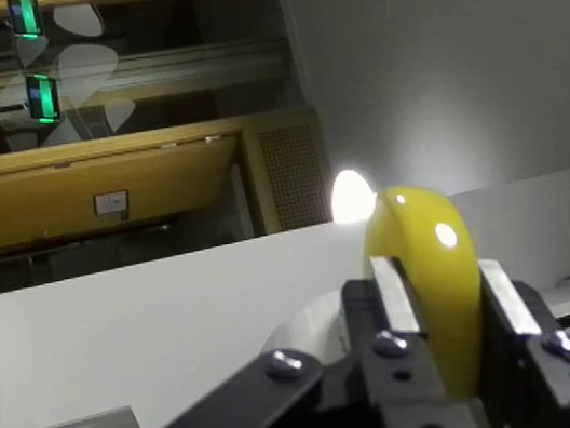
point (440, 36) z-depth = 3.03 metres
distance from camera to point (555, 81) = 2.41 metres
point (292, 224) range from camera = 4.35 metres
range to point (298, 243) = 1.67 metres
